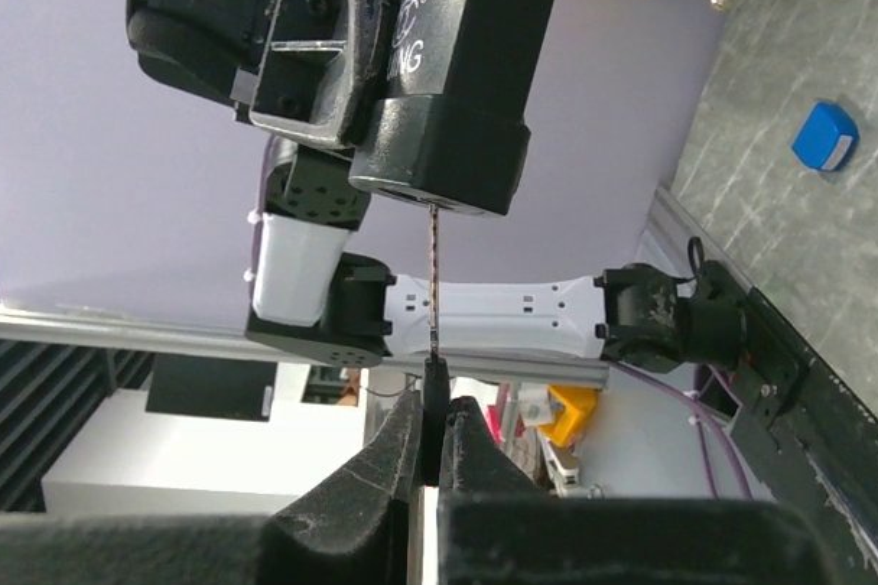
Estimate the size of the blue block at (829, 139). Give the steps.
True size ≈ 4.4 cm
Edges: (803, 124), (852, 152)
Size in the image = √((852 - 803)² + (152 - 124)²) = 56 px
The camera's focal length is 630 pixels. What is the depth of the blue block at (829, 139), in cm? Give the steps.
Depth = focal length · true size / size in the image = 630 · 4.4 / 56 = 49.5 cm
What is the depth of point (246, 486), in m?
3.34
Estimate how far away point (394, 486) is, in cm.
8.6
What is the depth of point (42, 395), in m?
3.33
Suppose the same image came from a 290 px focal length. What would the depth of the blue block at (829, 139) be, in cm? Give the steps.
Depth = focal length · true size / size in the image = 290 · 4.4 / 56 = 22.8 cm
